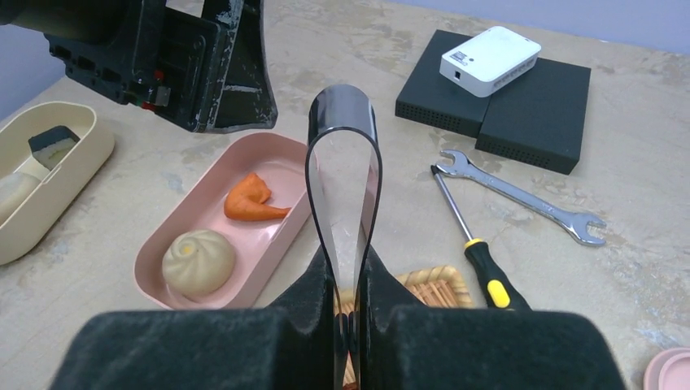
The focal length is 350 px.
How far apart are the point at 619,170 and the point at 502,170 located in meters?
0.12

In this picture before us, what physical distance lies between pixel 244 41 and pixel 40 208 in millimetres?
303

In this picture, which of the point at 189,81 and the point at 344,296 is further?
the point at 189,81

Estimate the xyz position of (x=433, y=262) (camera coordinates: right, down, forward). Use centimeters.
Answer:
(7.4, 5.7, 31.8)

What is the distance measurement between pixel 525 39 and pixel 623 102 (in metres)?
0.14

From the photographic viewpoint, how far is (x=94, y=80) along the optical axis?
0.562ft

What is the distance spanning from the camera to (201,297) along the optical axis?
11.93 inches

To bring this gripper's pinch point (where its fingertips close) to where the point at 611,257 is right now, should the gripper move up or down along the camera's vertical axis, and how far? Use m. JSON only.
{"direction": "down", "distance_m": 0.025}

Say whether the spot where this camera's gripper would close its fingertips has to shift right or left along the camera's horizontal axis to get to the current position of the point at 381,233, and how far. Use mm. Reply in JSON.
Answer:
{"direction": "right", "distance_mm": 30}

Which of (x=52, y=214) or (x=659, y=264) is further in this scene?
(x=52, y=214)

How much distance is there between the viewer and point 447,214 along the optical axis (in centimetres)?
34.6

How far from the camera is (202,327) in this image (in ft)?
0.11

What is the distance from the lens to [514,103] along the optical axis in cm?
39.4

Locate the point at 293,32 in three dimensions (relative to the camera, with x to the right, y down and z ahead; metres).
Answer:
(-0.090, -0.257, 0.542)

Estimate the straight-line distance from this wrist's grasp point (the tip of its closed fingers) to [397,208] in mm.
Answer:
211

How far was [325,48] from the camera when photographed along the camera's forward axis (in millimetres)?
513

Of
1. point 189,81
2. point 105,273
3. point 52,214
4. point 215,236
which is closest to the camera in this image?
point 189,81

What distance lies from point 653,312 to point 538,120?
20.5 cm

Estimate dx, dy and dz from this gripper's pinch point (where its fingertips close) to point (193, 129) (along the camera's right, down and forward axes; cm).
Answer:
(-7.2, -5.9, 1.6)

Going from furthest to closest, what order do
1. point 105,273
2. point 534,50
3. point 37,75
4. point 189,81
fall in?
1. point 37,75
2. point 534,50
3. point 105,273
4. point 189,81

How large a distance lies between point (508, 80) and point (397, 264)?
259mm

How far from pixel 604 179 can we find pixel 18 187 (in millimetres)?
579

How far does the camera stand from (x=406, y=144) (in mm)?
400

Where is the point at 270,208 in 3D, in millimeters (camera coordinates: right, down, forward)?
(-78, 8, 339)

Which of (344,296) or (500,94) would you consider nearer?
(344,296)

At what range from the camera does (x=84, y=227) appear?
35.8cm

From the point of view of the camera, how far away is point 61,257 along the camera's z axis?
33.9 cm
